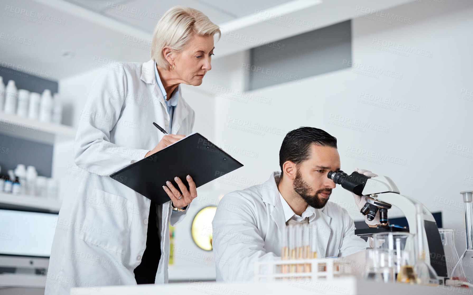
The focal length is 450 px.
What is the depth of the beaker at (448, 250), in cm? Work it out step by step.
Opposite edges: (440, 228), (449, 278)
True size ≈ 15.9 cm
Size in pixels = √((449 - 440)² + (278 - 228)²) = 51 px
Distance = focal length × true size / size in pixels = 450 × 15.9 / 51 = 140.3 cm
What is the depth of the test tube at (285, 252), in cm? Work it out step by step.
Opposite edges: (285, 225), (285, 273)
True size ≈ 10.9 cm
Size in pixels = 273 - 225 = 48 px
Distance = focal length × true size / size in pixels = 450 × 10.9 / 48 = 102.2 cm
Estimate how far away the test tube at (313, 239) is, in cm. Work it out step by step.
Opposite edges: (313, 223), (314, 258)
True size ≈ 7.8 cm
Size in pixels = √((314 - 313)² + (258 - 223)²) = 35 px
Distance = focal length × true size / size in pixels = 450 × 7.8 / 35 = 100.3 cm
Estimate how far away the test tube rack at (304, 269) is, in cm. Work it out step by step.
Opposite edges: (254, 270), (353, 267)
True size ≈ 21.4 cm
Size in pixels = √((353 - 254)² + (270 - 267)²) = 99 px
Distance = focal length × true size / size in pixels = 450 × 21.4 / 99 = 97.3 cm
